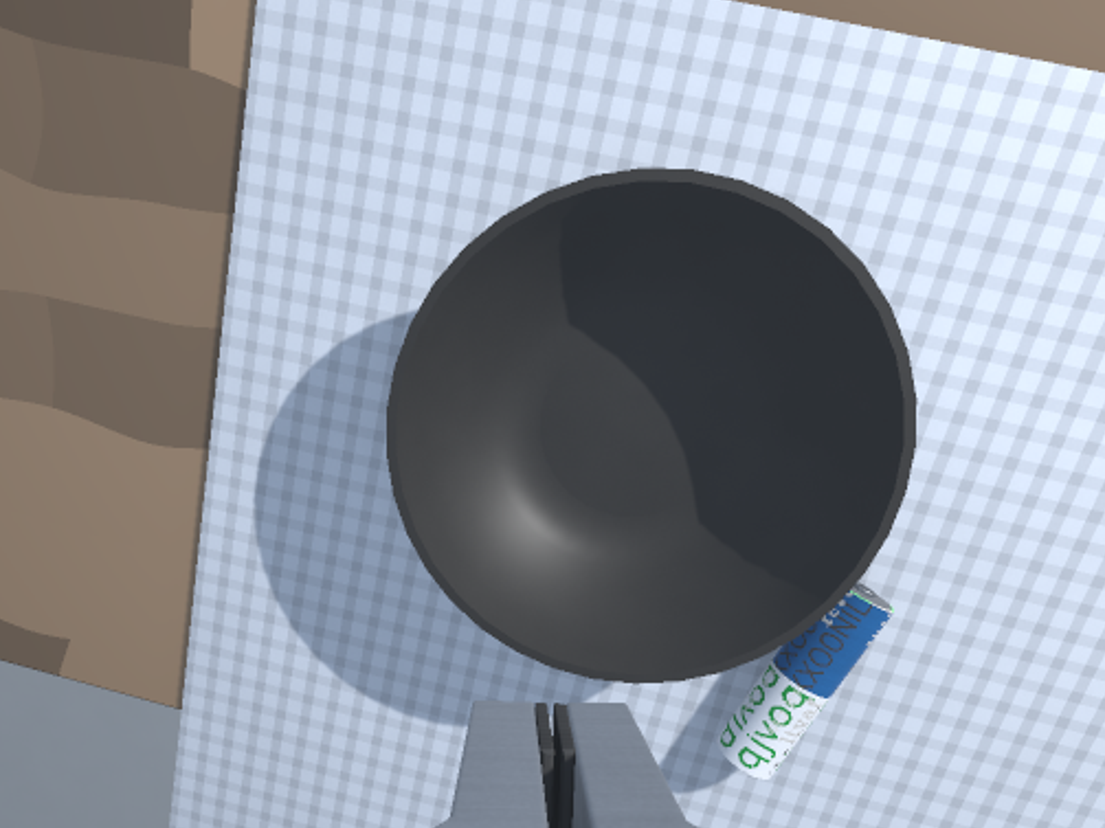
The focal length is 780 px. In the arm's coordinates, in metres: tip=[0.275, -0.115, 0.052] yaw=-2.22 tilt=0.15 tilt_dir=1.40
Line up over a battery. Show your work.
Battery: at (800, 684)
Where the gripper would land: (577, 522)
Offset right in the picture ~ 0.072 m
Offset up in the picture ~ -0.044 m
Picture right, in the arm's axes = (cos(yaw), sin(yaw)) = (cos(-2.22), sin(-2.22)) = (-0.605, -0.797)
Picture up, in the arm's axes = (-sin(yaw), cos(yaw)) = (0.797, -0.605)
Move = offset right * picture right + offset up * picture up = 0.072 * (-0.605, -0.797) + (-0.044) * (0.797, -0.605) = (-0.079, -0.031) m
Target = tip + move = (0.275, -0.115) + (-0.079, -0.031) = (0.196, -0.146) m
Distance to move = sqrt((-0.079)**2 + (-0.031)**2) = 0.085 m
Lined up before the move (within 0.02 m)? 0.085 >= 0.02, so no
